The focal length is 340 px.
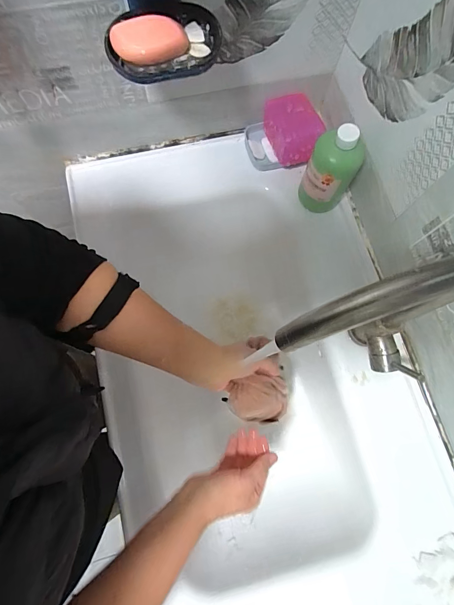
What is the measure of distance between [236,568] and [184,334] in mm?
355

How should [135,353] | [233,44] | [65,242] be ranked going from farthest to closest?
1. [233,44]
2. [135,353]
3. [65,242]

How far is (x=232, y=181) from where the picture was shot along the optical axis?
1.962 feet

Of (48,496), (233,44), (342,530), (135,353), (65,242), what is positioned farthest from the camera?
(342,530)

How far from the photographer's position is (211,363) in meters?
0.427

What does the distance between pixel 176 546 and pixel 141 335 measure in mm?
221

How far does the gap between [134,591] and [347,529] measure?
325 mm

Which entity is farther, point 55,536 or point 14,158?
point 14,158

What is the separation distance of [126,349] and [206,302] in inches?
12.33

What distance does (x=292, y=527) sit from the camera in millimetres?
533

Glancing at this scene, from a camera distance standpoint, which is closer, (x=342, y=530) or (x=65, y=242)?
(x=65, y=242)

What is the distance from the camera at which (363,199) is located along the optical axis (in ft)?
1.859

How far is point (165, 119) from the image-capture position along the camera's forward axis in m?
0.561

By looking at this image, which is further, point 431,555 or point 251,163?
point 251,163

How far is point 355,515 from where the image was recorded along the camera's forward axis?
51.7 centimetres

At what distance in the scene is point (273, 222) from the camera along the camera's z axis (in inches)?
24.36

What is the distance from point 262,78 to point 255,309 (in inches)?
15.70

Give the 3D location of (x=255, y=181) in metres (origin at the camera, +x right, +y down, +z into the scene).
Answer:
(0.049, -0.214, 0.596)

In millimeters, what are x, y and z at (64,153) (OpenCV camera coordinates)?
(-279, -256, 581)

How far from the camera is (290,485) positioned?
0.586 metres

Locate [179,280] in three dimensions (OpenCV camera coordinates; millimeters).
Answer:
(-95, -44, 674)

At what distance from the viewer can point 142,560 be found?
0.347 metres
